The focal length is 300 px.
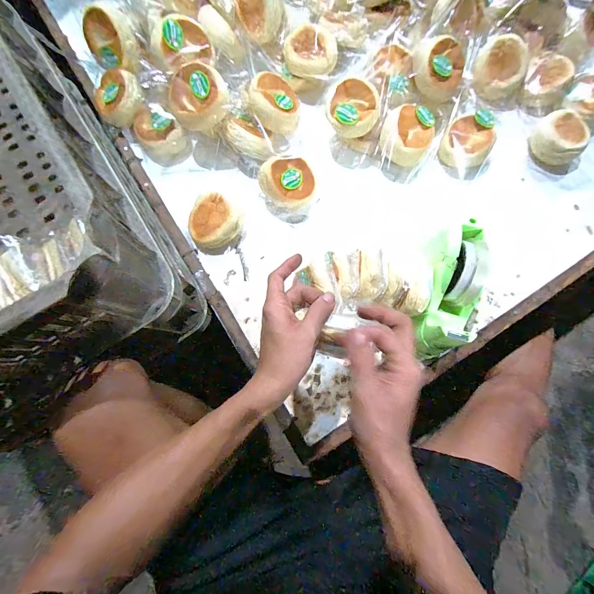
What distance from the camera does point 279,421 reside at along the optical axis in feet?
1.495

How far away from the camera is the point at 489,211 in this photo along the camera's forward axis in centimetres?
53.5

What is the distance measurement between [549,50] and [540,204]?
291 mm

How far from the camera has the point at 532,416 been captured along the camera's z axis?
0.476m

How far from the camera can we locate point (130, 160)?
1.738 feet

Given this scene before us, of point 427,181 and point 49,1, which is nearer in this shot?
point 427,181

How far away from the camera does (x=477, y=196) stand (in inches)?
21.19

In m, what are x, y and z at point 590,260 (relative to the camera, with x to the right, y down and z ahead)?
(0.497, -0.062, 0.501)

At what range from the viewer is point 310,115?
0.531m

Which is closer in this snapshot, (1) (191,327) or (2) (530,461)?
(1) (191,327)

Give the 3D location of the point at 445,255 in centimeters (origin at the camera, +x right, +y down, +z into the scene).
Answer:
(20.5, -5.7, 41.0)

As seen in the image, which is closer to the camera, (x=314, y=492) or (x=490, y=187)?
(x=314, y=492)

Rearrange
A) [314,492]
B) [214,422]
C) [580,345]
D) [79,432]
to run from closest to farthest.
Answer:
1. [214,422]
2. [79,432]
3. [314,492]
4. [580,345]

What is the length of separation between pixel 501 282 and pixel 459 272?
0.167 metres

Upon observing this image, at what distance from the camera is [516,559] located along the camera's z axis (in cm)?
65.5

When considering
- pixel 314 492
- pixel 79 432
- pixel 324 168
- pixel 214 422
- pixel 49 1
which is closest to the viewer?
pixel 214 422

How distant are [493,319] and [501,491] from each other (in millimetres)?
254

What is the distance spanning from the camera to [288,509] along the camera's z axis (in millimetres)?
391

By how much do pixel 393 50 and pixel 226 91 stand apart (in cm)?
29.4

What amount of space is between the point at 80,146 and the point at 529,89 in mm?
746

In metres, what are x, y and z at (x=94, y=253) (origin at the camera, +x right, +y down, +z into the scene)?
(-0.151, -0.032, 0.221)

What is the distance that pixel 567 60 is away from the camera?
536mm

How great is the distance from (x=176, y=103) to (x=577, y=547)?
1158mm
